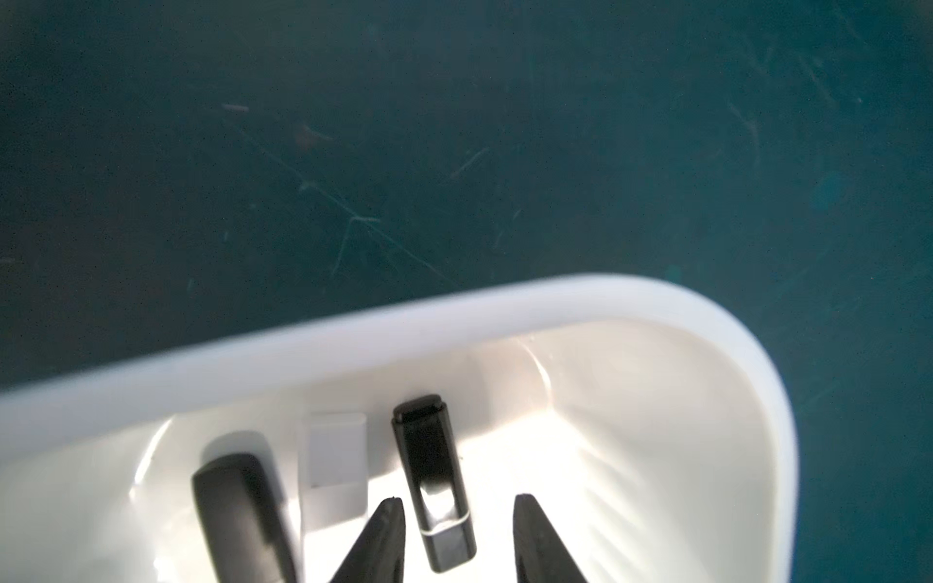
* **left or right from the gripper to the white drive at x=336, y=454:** left
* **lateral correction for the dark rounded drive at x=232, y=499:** left
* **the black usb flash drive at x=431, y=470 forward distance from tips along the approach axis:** 0.008 m
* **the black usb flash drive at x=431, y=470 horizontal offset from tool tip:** 0.010 m left
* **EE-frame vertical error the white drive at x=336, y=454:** 0.007 m up
